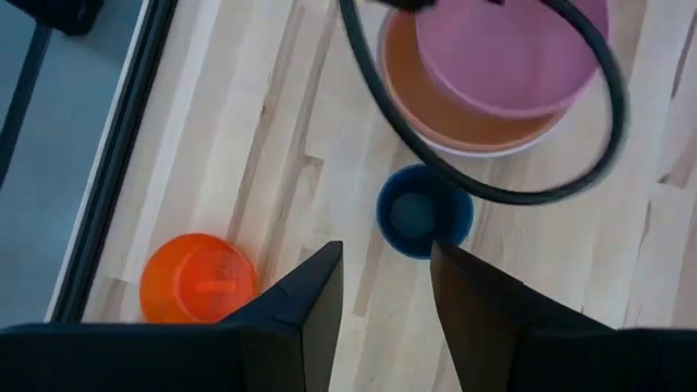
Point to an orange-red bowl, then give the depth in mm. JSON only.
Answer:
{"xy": [196, 277], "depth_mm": 402}

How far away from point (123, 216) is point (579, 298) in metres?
0.522

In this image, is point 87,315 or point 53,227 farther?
point 53,227

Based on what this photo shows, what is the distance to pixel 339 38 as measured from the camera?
41.4 cm

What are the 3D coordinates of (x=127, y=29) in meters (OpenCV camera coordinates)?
(-0.844, -0.639, 1.316)

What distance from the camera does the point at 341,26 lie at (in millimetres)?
415

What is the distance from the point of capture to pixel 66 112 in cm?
131.3

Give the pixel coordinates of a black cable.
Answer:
(619, 108)

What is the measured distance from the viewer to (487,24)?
1.065ft

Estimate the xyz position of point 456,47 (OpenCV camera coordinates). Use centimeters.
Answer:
(9.6, -13.9, 32.1)

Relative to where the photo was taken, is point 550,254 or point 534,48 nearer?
point 534,48

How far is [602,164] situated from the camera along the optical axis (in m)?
0.379

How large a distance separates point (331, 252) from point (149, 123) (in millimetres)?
415

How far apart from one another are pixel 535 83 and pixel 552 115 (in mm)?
38

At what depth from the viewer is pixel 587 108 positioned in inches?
15.35

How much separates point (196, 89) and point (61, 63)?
1349 mm

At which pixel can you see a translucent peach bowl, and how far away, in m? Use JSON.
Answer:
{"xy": [437, 109], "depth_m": 0.311}

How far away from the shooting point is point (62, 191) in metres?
1.293

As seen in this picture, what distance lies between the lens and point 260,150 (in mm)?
408

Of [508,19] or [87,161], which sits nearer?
[508,19]
